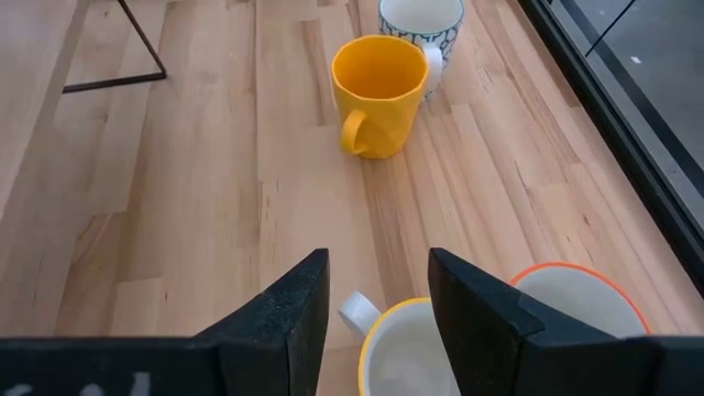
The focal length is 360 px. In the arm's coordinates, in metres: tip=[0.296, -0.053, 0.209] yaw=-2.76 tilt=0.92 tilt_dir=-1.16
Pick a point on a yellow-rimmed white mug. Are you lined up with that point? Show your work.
Yellow-rimmed white mug: pixel (413, 352)
Spot straight below the gripper: (378, 335)
Offset right in the picture ≈ 0.025 m
Offset up in the picture ≈ -0.002 m
Picture right, in the arm's axes = (cos(yaw), sin(yaw)) = (cos(-2.76), sin(-2.76)) = (-0.928, -0.372)
Picture up, in the arm's axes = (-sin(yaw), cos(yaw)) = (0.372, -0.928)
Move = offset right × picture right + offset up × picture up = 0.025 × (-0.928, -0.372) + (-0.002) × (0.372, -0.928) = (-0.024, -0.007) m
New position = tip + move = (0.296, -0.053) + (-0.024, -0.007) = (0.272, -0.060) m
Distance to move = √((-0.024)² + (-0.007)²) = 0.025 m
Lined up (within 0.02 m)? 0.025 ≥ 0.02, so no
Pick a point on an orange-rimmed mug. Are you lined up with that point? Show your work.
Orange-rimmed mug: pixel (567, 303)
Spot straight below the gripper: (378, 335)
Offset right in the picture ≈ 0.125 m
Offset up in the picture ≈ 0.023 m
Picture right, in the arm's axes = (cos(yaw), sin(yaw)) = (cos(-2.76), sin(-2.76)) = (-0.928, -0.372)
Picture up, in the arm's axes = (-sin(yaw), cos(yaw)) = (0.372, -0.928)
Move = offset right × picture right + offset up × picture up = 0.125 × (-0.928, -0.372) + 0.023 × (0.372, -0.928) = (-0.107, -0.068) m
New position = tip + move = (0.296, -0.053) + (-0.107, -0.068) = (0.189, -0.121) m
Distance to move = √((-0.107)² + (-0.068)²) = 0.127 m
Lined up (within 0.02 m)? 0.127 ≥ 0.02, so no
